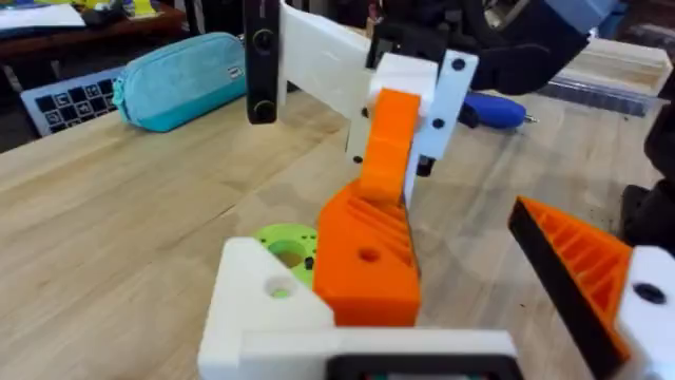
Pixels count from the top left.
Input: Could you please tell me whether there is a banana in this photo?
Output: No, there isn't.
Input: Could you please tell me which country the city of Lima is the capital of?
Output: Peru.
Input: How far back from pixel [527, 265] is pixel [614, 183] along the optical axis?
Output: Approx. 12.6 centimeters
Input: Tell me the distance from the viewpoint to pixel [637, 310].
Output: Approx. 10.6 centimeters
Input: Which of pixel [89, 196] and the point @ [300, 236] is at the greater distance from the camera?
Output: Pixel [89, 196]
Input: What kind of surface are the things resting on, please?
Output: A light wooden tabletop.
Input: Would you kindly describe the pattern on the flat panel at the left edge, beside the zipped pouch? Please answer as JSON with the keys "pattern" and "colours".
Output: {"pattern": "grid of dark squares with light markings", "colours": ["black", "white"]}
